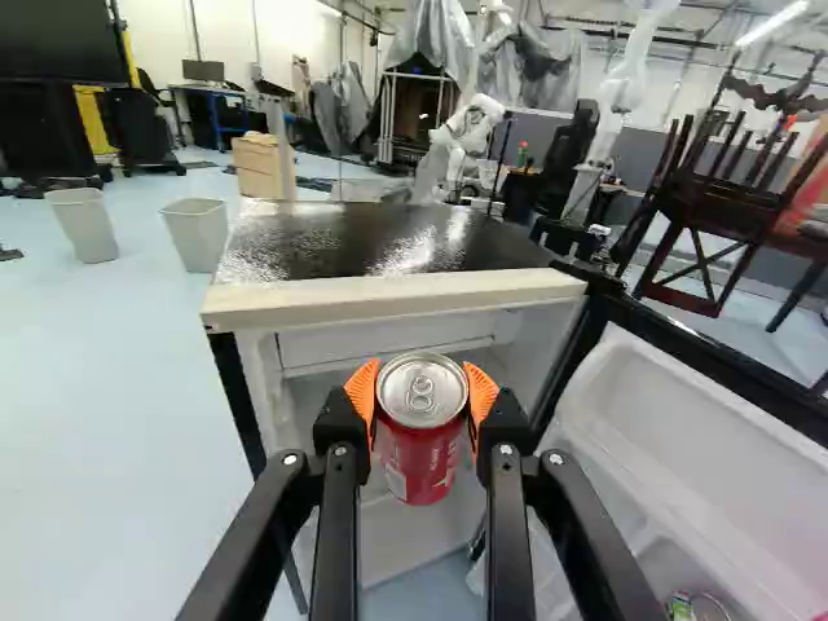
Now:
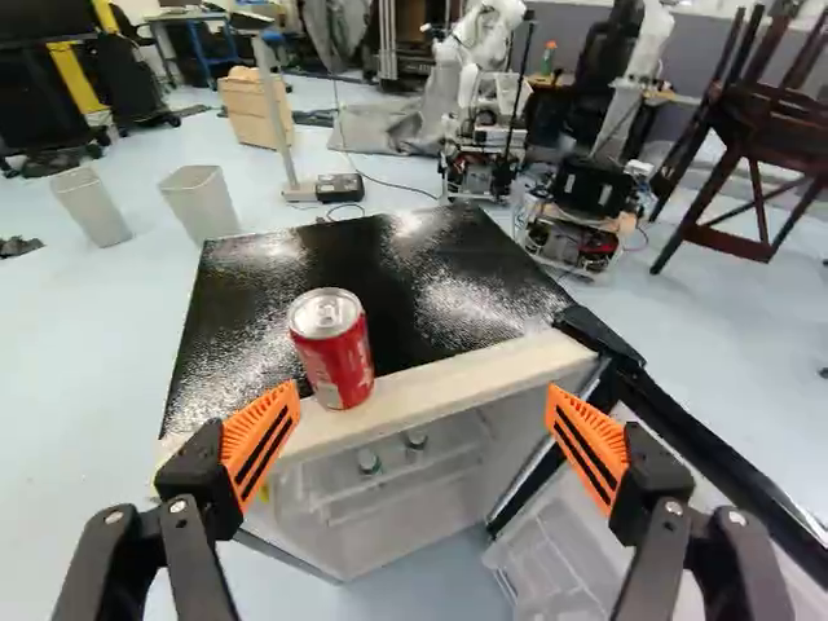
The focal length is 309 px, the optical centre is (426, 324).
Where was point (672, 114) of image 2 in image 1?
[623, 202]
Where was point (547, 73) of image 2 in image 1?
[520, 164]
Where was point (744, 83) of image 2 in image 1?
[681, 171]
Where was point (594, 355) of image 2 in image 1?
[585, 284]
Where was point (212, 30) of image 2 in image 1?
[229, 104]
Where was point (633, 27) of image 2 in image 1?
[590, 131]
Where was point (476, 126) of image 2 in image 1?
[462, 196]
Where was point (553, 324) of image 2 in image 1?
[549, 264]
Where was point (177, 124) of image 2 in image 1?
[183, 173]
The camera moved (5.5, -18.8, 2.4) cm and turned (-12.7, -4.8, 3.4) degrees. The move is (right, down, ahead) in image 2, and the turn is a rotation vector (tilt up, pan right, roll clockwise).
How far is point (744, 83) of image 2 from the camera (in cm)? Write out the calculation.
In image 1: (681, 171)
Lens distortion: too large to triangulate
Estimated depth ~ 139.0 cm
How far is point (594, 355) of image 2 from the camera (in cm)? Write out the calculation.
In image 1: (585, 284)
Lens distortion: small
Corrected for the turn = (585, 284) rotated by (12.7, 4.8, -3.4) degrees = (625, 195)
Disparity in y = 195 - 355 = -160 px
Pixels from centre = 195 - 324 = -129 px
Depth = (focal length * move down - pixels from centre * move ahead) / disparity = (309 * (-18.8) - (-129) * 2.4) / (-160) = (-5809.2 - (-309.6)) / (-160) = -5499.6 / (-160) = 34.4 cm
